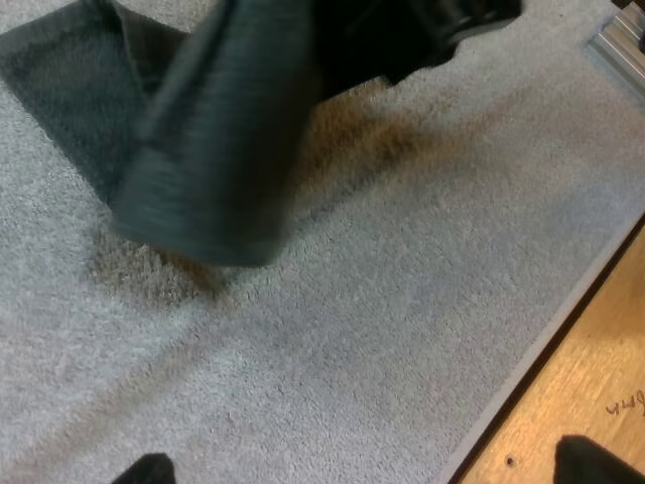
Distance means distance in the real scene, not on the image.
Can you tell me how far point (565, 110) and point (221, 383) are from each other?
1.059ft

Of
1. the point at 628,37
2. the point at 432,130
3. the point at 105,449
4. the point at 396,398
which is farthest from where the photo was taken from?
the point at 628,37

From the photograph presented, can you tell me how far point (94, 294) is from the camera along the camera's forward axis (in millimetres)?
294

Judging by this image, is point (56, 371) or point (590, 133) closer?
point (56, 371)

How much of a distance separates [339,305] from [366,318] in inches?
0.66

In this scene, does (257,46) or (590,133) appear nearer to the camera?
(257,46)

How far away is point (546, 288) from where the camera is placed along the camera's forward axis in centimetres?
38.6

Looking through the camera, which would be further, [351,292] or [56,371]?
[351,292]

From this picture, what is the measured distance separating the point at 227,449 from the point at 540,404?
178 mm

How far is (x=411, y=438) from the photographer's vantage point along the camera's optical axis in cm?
31.8

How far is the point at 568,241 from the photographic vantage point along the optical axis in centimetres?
40.8

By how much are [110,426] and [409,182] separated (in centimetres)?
21.8

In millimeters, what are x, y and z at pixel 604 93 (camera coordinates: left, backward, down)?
(-208, -479, -123)

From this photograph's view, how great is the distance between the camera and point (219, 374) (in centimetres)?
29.7

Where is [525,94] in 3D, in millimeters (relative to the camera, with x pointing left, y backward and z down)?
(-138, -448, -115)

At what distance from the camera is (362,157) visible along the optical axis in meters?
0.38

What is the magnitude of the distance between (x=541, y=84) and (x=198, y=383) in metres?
0.33

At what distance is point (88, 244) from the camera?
0.30m

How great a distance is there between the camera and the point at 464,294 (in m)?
0.36

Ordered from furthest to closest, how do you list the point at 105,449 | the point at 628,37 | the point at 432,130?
1. the point at 628,37
2. the point at 432,130
3. the point at 105,449

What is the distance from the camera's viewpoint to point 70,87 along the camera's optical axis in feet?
1.01

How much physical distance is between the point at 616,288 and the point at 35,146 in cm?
35.5

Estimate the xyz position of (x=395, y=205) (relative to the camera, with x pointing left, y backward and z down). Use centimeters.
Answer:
(-3.6, -37.1, -2.9)
